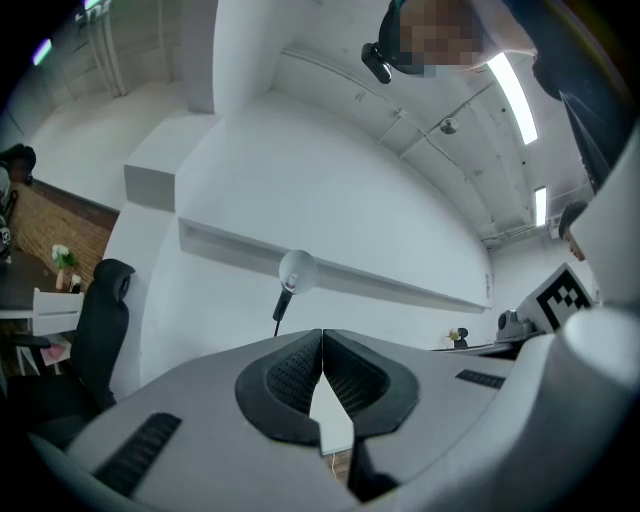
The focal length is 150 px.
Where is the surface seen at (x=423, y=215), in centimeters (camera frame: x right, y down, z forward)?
(118.7, -46.8, 151.4)

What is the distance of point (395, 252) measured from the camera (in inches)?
45.62

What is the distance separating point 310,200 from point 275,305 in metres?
0.708

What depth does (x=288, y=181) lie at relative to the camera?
3.051ft

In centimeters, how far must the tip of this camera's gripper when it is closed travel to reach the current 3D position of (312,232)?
82.4

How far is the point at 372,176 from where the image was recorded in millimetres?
1298

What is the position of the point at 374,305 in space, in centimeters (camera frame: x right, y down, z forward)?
(44.6, 40.8, 117.2)

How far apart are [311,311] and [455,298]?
6.138 ft

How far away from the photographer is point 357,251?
39.63 inches

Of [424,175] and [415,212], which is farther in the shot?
[424,175]

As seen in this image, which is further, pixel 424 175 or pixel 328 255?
pixel 424 175

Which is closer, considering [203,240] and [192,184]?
[192,184]

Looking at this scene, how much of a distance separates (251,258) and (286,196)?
44.7cm

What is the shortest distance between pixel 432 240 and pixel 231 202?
6.247ft

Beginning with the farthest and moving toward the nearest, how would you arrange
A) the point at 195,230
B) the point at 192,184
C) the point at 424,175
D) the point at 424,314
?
the point at 424,175 > the point at 424,314 > the point at 195,230 > the point at 192,184

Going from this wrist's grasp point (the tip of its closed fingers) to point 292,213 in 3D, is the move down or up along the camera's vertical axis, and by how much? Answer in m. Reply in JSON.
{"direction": "up", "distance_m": 0.311}

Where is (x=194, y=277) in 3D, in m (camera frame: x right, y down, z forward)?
(-0.737, 0.126, 0.732)

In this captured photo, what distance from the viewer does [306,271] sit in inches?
21.81

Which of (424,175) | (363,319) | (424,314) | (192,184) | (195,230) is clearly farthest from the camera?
(424,175)

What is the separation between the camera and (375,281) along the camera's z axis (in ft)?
4.049

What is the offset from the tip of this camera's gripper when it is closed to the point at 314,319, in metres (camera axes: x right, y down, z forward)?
(-0.047, 0.368, 0.847)

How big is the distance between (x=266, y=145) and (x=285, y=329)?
1.286 metres

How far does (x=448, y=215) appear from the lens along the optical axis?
1.881 metres

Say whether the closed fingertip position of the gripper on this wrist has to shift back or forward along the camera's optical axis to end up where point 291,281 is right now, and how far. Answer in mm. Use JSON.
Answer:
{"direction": "forward", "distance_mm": 422}

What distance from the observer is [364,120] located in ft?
4.388

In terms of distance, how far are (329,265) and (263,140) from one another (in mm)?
1058

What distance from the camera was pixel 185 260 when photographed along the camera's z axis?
72.8 centimetres
